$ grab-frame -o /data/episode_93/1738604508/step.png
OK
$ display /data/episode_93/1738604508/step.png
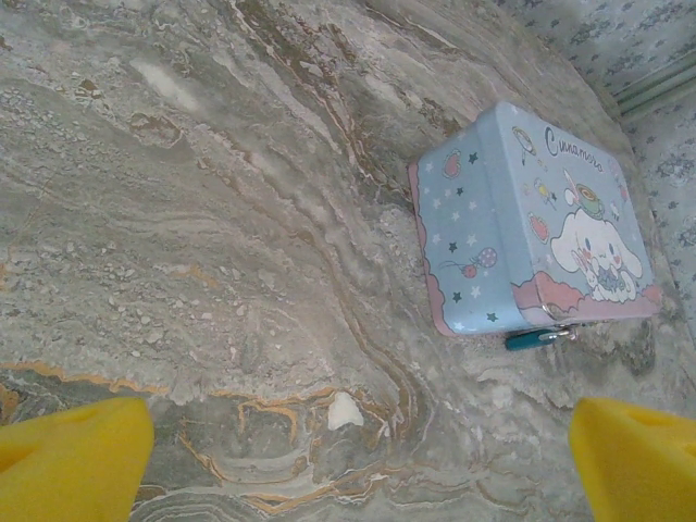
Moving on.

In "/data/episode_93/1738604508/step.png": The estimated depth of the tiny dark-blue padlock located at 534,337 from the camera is 292 millimetres.
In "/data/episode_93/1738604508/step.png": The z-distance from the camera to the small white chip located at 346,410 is 212 millimetres.
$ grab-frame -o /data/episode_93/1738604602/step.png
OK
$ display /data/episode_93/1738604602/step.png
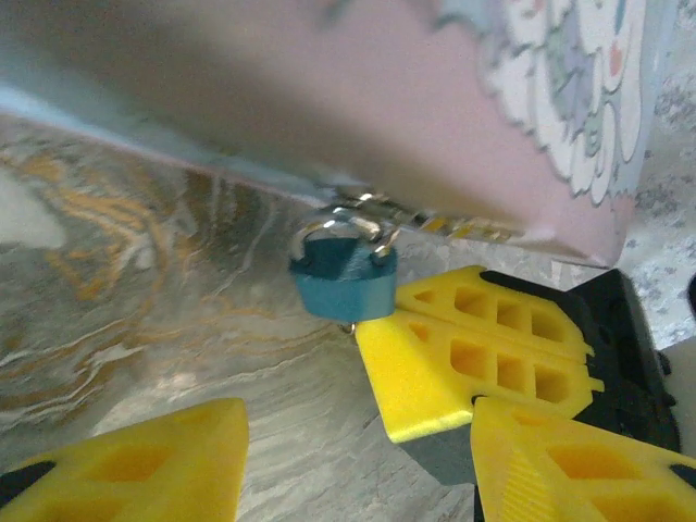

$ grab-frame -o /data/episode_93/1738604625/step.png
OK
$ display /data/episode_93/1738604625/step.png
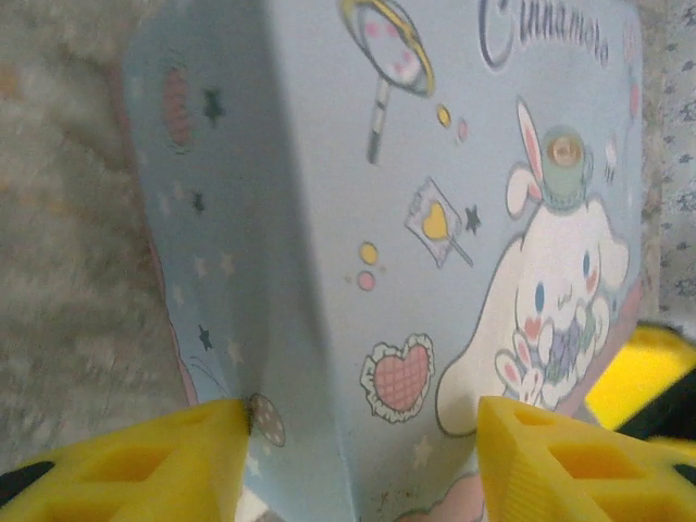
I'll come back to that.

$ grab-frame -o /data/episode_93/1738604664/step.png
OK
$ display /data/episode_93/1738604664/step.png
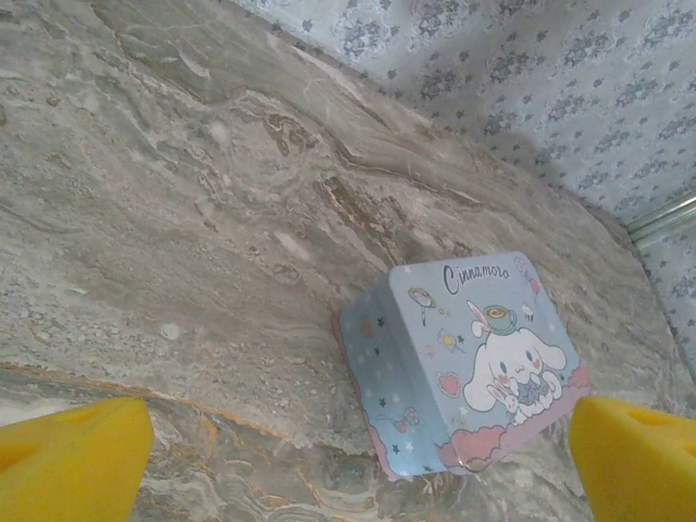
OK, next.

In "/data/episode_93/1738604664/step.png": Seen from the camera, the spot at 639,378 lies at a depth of 549 millimetres.
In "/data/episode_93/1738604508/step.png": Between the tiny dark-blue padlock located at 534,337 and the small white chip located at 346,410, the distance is 153 millimetres.
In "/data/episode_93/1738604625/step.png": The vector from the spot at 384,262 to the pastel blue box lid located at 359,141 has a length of 19 millimetres.
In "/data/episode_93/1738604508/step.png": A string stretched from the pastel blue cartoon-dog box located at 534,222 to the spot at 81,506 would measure 220 millimetres.
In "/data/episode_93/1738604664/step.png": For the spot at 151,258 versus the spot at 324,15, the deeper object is the spot at 324,15.
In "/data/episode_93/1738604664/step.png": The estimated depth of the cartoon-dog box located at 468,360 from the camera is 273 millimetres.
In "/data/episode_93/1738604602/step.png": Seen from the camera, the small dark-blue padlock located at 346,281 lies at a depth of 101 millimetres.
